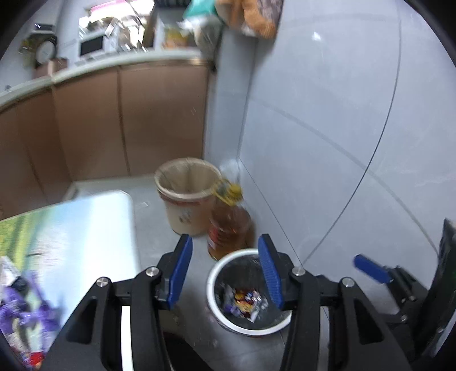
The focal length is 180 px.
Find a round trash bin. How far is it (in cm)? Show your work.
Location: (184, 182)
Opposite edges: (174, 230), (192, 158)
Size in pixels = sqrt((192 - 174)^2 + (230 - 158)^2) = 74 px
Physical size: about 34.8 cm
Distance from the camera = focal length * physical size / size in pixels = 180 * 34.8 / 74 = 84.6 cm
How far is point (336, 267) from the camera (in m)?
0.293
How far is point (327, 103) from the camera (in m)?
0.288
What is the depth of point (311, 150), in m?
0.366
